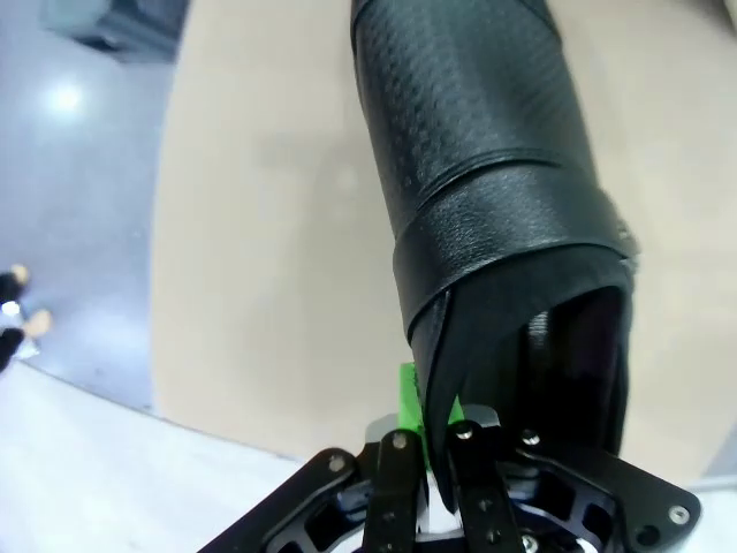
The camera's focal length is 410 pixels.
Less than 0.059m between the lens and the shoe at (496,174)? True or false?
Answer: False.
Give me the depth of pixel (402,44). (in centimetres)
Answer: About 12cm from the camera.
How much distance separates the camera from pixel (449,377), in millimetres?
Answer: Roughly 106mm.
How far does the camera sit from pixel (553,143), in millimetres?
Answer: 110mm.
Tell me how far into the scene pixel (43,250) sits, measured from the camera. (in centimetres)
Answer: Close to 118cm.
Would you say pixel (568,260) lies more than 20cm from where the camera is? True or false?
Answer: False.
